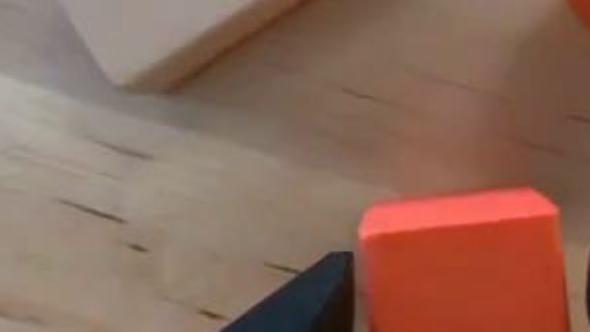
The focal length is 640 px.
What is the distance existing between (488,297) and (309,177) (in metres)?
0.045

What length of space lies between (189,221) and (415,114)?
0.158ft

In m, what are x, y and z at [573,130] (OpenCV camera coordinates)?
(0.052, -0.007, 0.112)

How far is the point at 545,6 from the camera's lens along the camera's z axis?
11.1 centimetres

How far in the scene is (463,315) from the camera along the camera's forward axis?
9.1 cm

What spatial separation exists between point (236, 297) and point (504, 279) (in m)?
0.057

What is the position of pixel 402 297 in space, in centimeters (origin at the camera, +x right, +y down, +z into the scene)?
(1.6, 1.9, 9.3)

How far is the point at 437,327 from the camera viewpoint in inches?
3.62

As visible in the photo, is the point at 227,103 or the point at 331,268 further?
the point at 227,103

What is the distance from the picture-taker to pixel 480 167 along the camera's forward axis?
0.380 feet

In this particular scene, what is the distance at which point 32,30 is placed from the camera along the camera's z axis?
0.433 ft

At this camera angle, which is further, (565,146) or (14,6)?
(14,6)

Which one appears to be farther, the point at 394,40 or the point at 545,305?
the point at 394,40

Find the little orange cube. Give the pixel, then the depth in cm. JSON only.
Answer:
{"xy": [465, 305], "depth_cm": 9.1}

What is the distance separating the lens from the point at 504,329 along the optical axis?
0.090m

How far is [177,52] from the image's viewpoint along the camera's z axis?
11.0cm

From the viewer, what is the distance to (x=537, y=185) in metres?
0.114

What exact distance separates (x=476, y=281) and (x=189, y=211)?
6.0 cm
